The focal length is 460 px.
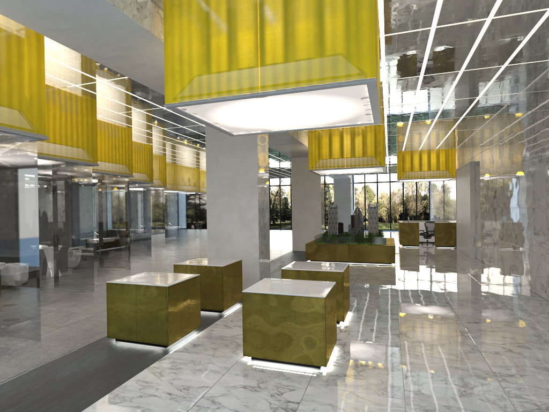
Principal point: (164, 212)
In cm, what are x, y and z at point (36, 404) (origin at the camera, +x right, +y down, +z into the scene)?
(-164, 247, 591)

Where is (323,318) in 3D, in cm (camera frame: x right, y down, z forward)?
(239, 158, 686)

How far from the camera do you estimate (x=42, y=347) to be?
8.35 metres

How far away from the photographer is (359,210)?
23623 millimetres

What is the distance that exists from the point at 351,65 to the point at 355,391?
4369 mm

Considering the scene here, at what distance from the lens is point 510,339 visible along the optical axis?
8.45 meters

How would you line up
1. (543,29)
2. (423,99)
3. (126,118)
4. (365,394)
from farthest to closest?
(126,118) > (423,99) > (543,29) > (365,394)

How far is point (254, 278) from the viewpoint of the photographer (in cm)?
1349

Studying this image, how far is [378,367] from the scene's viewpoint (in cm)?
710

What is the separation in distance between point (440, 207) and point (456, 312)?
2993 cm

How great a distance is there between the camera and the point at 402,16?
821 centimetres

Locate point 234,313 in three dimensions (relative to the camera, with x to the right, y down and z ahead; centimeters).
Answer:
(168, 239, 1091)

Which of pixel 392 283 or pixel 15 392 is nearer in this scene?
pixel 15 392

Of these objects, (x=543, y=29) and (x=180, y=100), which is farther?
(x=543, y=29)

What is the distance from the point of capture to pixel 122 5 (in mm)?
6647

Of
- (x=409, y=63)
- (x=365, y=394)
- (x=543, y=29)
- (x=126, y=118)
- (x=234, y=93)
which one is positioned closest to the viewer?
(x=365, y=394)

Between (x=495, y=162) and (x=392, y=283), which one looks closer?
(x=392, y=283)

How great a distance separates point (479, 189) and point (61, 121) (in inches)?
740

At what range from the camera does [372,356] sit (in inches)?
300

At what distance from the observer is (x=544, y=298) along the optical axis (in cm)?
1202

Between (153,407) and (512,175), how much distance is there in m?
15.3

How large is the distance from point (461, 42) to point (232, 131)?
5.08 m

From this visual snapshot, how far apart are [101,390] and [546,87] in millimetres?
13220
